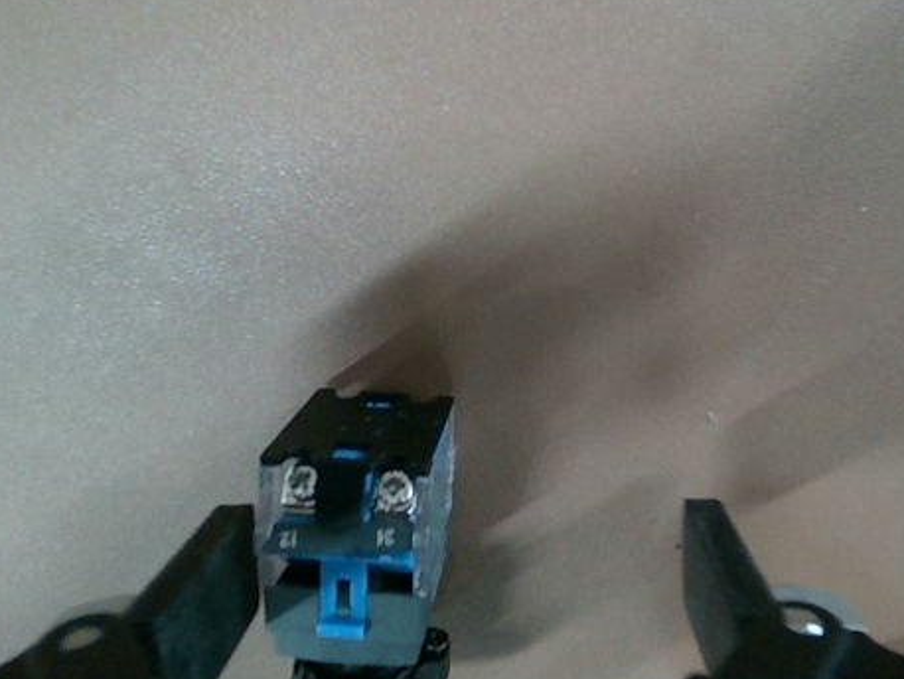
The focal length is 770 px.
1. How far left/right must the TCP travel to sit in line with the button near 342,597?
left: 2.0 cm
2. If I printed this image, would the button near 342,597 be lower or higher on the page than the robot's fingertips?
lower
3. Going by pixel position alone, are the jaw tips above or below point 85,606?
above
